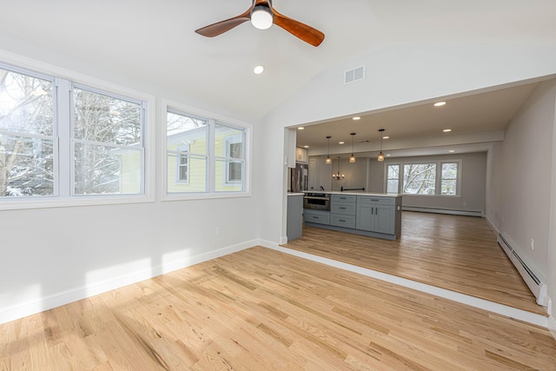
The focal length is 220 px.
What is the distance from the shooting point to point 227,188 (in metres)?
3.95

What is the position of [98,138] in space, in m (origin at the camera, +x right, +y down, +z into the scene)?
(-2.01, -0.52, 2.50)

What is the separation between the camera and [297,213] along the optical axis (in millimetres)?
4586

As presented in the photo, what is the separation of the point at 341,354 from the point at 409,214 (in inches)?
332

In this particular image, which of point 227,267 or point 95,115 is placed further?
point 227,267

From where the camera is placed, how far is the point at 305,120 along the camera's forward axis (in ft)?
12.0

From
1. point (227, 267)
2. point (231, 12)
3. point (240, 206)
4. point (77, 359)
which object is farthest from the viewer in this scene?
point (240, 206)

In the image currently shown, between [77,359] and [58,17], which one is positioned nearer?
[77,359]

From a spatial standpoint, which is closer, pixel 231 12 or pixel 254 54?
pixel 231 12

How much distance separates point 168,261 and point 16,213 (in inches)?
61.2

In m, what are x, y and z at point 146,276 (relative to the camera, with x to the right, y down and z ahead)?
(-1.65, 1.15, 2.81)

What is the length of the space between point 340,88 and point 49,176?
3574 mm

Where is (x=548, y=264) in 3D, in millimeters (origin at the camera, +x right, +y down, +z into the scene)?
(2489, 727, 2059)

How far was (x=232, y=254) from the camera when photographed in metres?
3.81

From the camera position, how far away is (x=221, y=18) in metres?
2.29

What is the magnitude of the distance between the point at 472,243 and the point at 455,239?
0.35 meters

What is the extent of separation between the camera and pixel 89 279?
2.39 m

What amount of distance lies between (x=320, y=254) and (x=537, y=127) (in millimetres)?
3265

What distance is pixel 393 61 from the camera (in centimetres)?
275

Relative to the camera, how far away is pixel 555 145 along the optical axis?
1.93 m

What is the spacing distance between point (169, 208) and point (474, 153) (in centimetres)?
1018

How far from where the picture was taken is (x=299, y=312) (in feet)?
7.05

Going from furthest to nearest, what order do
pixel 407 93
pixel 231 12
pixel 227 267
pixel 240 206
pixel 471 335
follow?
pixel 240 206, pixel 227 267, pixel 407 93, pixel 231 12, pixel 471 335
